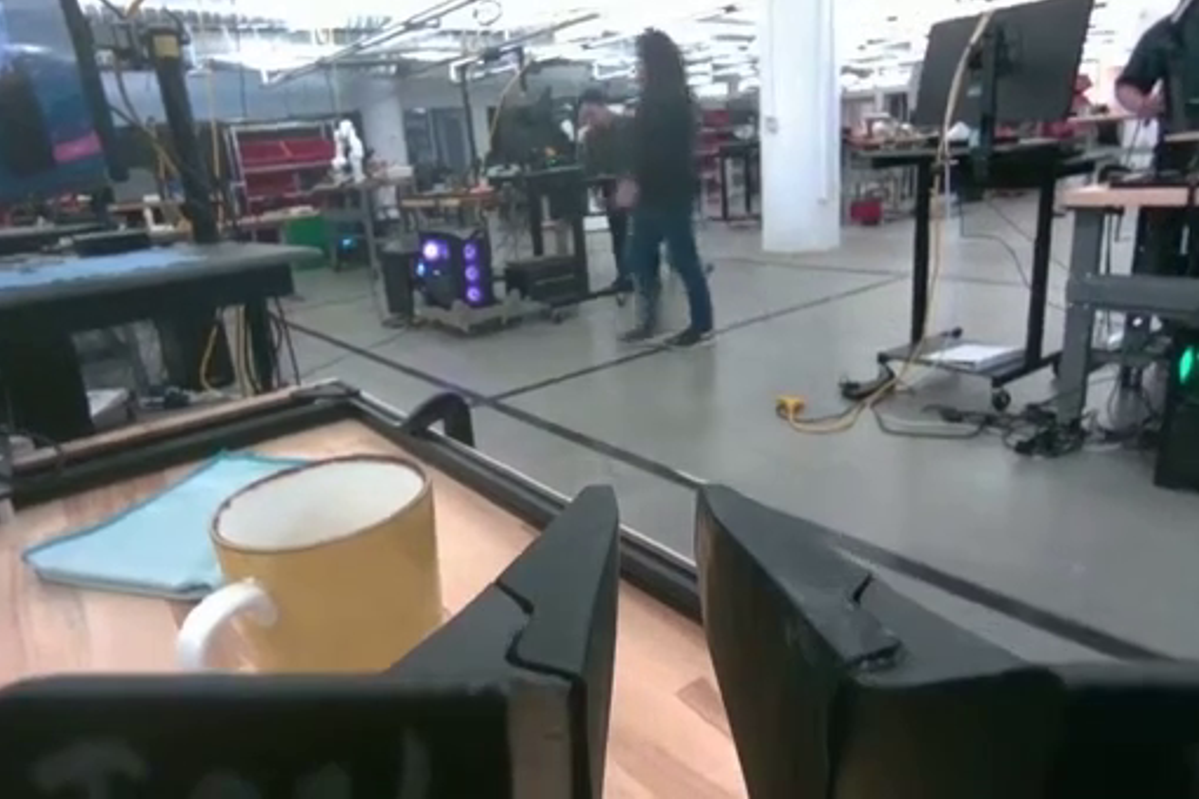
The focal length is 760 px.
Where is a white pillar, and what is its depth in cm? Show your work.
Pixel: (800, 62)
Endpoints: (760, 102), (838, 102)
Size in pixels = 838 - 760 = 78 px
True size ≈ 49.1 cm
Depth = focal length * true size / size in pixels = 760 * 49.1 / 78 = 478.4 cm
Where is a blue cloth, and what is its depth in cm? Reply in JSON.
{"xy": [142, 553], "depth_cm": 54.0}
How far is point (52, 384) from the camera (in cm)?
96.4
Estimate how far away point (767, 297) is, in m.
4.883
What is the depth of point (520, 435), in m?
3.031
